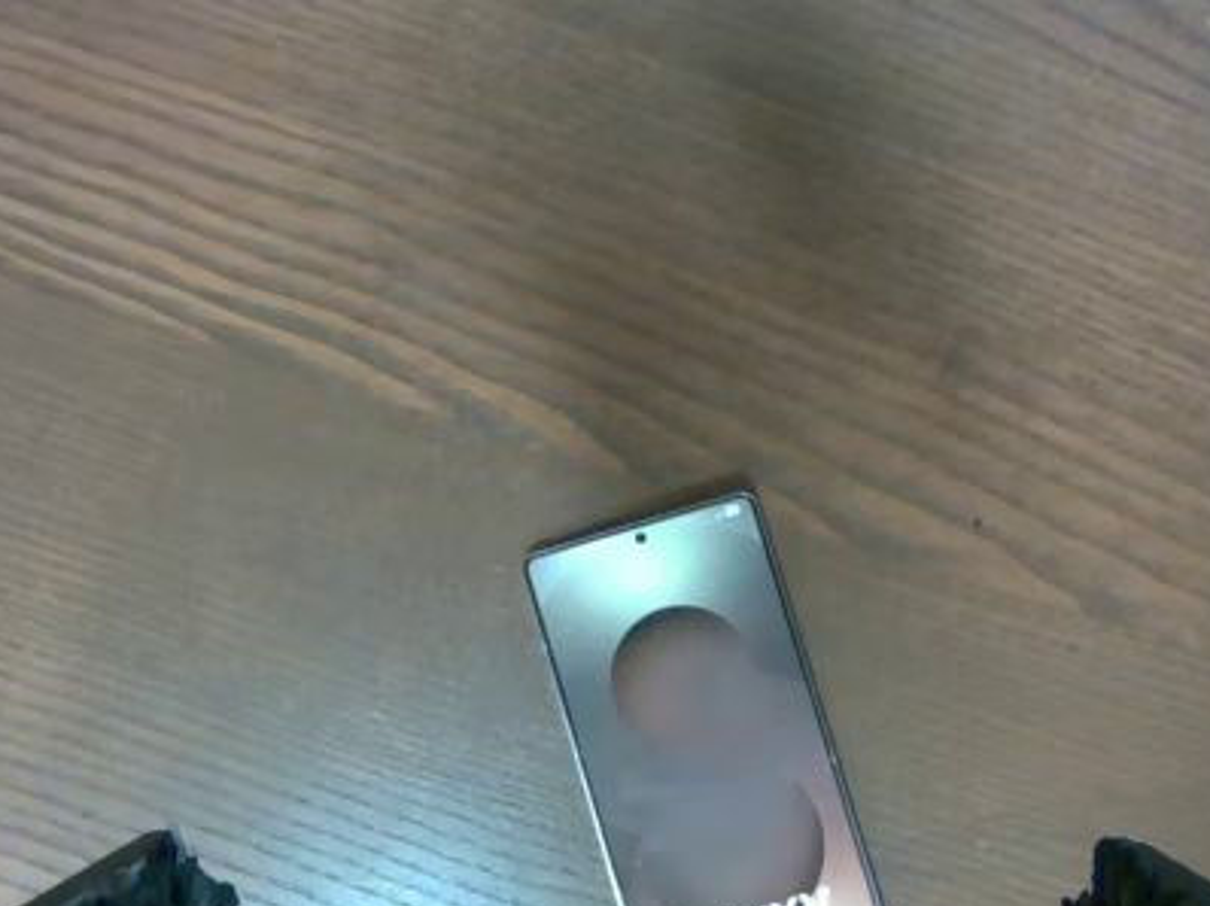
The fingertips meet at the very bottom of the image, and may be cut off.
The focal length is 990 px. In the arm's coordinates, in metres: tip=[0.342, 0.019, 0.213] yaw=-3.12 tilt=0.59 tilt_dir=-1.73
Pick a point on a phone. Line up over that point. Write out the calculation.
Phone: pixel (709, 770)
Going straight down, the gripper lands at: (587, 740)
Error right in the picture ~ 0.039 m
Error up in the picture ~ -0.010 m
Picture right, in the arm's axes = (cos(yaw), sin(yaw)) = (cos(-3.12), sin(-3.12)) = (-1.000, -0.022)
Picture up, in the arm's axes = (-sin(yaw), cos(yaw)) = (0.022, -1.000)
Move = error right * picture right + error up * picture up = 0.039 * (-1.000, -0.022) + (-0.010) * (0.022, -1.000) = (-0.039, 0.009) m
Goal = tip + move = (0.342, 0.019) + (-0.039, 0.009) = (0.303, 0.028) m
Distance to move = sqrt((-0.039)**2 + 0.009**2) = 0.040 m
Already lined up (within 0.02 m)? 0.040 >= 0.02, so no
